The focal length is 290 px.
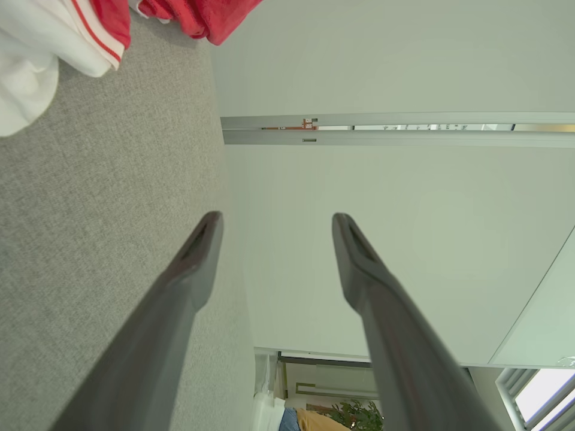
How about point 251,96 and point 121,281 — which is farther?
point 251,96

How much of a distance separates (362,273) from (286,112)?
687 mm

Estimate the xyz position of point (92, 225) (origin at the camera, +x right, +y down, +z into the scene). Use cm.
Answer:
(-11.1, 0.6, 15.9)

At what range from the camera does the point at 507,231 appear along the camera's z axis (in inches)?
34.24

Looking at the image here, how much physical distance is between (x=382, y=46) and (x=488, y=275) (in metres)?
0.79

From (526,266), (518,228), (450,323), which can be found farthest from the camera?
(450,323)

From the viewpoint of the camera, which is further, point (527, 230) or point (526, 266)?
point (526, 266)

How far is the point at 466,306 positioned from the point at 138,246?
1.17m

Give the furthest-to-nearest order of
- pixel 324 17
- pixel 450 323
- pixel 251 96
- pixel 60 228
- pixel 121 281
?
pixel 450 323 → pixel 251 96 → pixel 324 17 → pixel 121 281 → pixel 60 228

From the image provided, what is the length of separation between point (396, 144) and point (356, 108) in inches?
5.54

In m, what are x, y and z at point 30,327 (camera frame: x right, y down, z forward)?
(-0.120, 0.053, 0.127)

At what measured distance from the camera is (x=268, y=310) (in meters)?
1.17

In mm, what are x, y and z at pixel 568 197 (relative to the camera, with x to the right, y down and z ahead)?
(747, -49, 792)

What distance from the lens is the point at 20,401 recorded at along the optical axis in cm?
12.3

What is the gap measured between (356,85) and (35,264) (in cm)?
68.8

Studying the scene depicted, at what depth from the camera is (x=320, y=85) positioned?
2.205 feet

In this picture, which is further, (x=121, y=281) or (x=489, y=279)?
(x=489, y=279)

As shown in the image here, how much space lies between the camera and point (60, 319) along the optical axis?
0.465ft

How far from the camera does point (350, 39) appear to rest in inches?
24.22

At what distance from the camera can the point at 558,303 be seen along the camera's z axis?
100.7cm

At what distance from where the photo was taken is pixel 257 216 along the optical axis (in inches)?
35.39

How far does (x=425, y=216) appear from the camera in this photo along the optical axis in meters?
0.86

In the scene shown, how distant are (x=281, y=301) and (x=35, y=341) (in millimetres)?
1037
